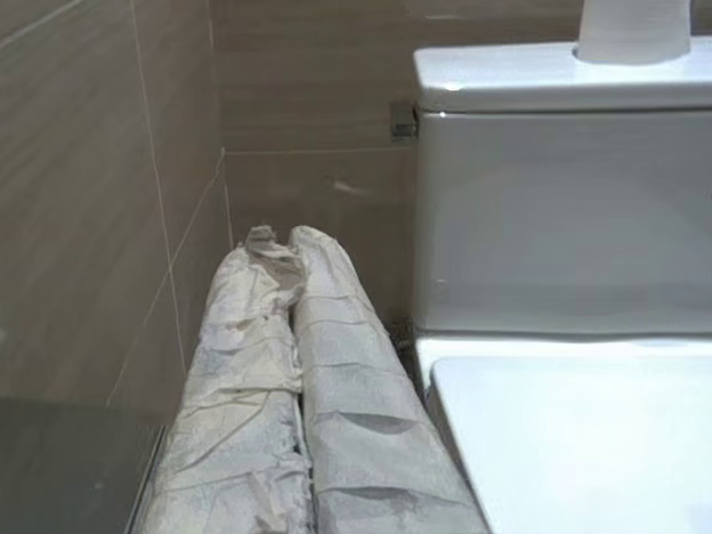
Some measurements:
Give the depth of the spot at (680, 430) relative to the camera. In meters, please.
Answer: 0.782
Distance of the spot at (333, 86) from the lens (meters)?
Answer: 1.033
the depth at the spot at (280, 162) (meters)?
Answer: 1.086
How far is the spot at (433, 258) from the spot at (551, 75) (meters)?
Answer: 0.224
Length of the straight line joining the spot at (333, 86) and the spot at (248, 131) (meters)?
Answer: 0.136
